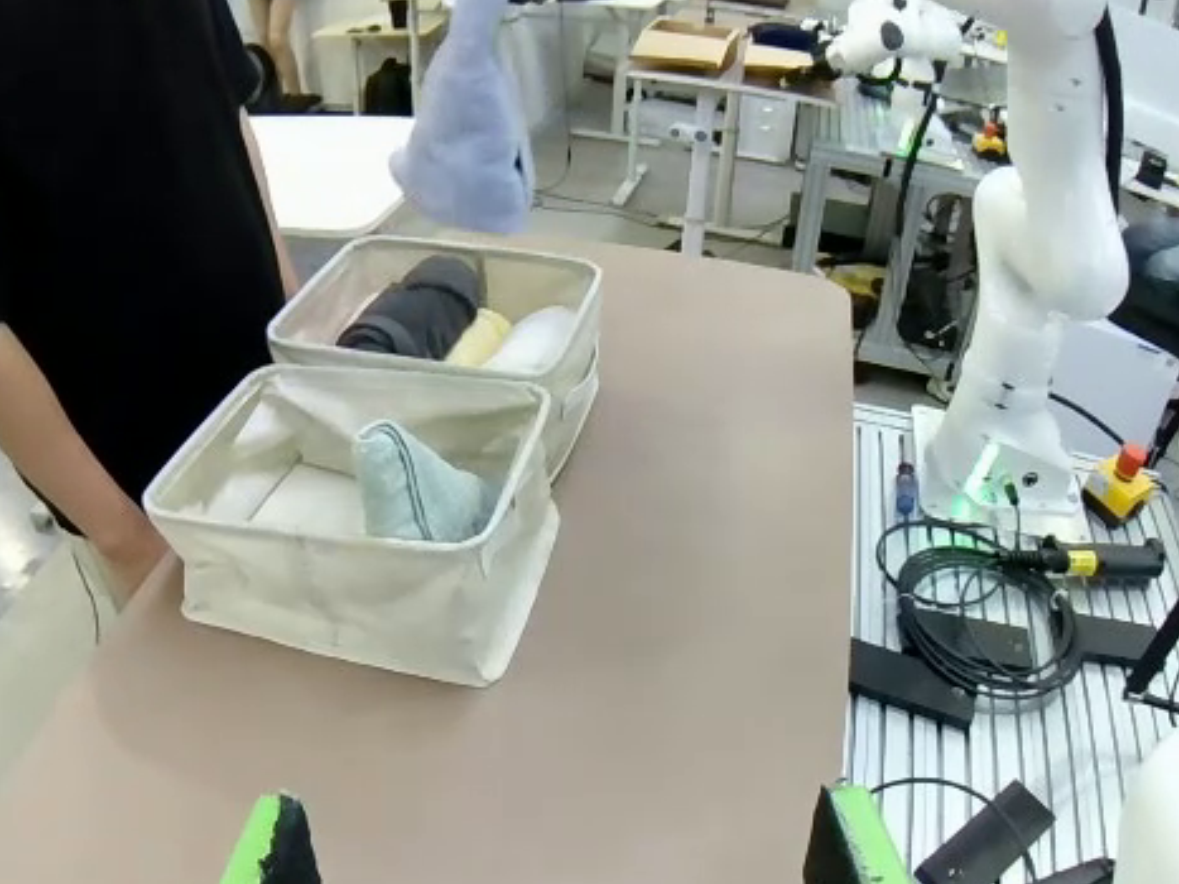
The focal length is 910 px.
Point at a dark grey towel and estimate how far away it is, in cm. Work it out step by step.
Pixel: (422, 314)
Edge pixels: (388, 289), (450, 348)
Apparent size = sqrt((450 - 388)^2 + (348 - 289)^2) = 86 px
Physical size: about 8.2 cm
Depth = focal length * physical size / apparent size = 910 * 8.2 / 86 = 86.8 cm
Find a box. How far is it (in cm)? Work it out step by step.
Pixel: (281, 440)
Edge pixels: (158, 478), (551, 543)
Apparent size = sqrt((551 - 158)^2 + (543 - 478)^2) = 398 px
Physical size: about 32.7 cm
Depth = focal length * physical size / apparent size = 910 * 32.7 / 398 = 74.8 cm
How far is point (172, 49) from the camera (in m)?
0.680
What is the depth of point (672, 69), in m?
2.542
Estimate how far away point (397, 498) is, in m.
0.591
